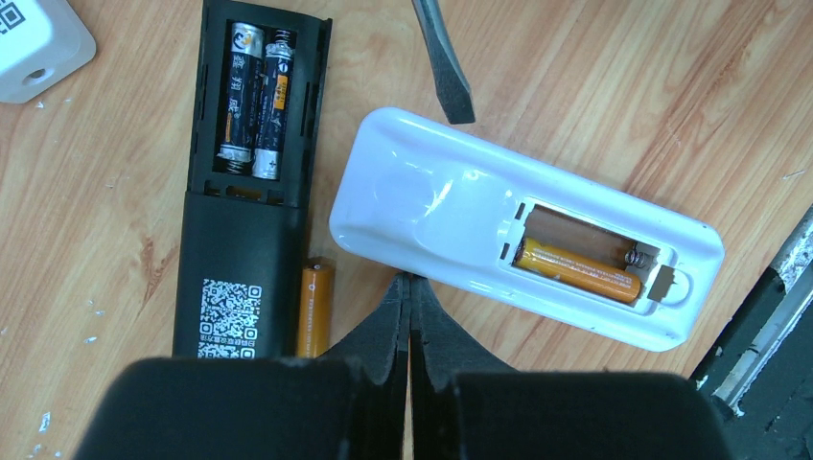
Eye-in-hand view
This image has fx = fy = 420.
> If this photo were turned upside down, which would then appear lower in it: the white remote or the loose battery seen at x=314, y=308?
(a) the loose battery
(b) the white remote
b
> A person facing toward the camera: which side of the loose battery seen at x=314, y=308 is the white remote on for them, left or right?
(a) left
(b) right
a
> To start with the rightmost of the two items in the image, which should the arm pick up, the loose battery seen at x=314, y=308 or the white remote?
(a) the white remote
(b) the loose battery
a
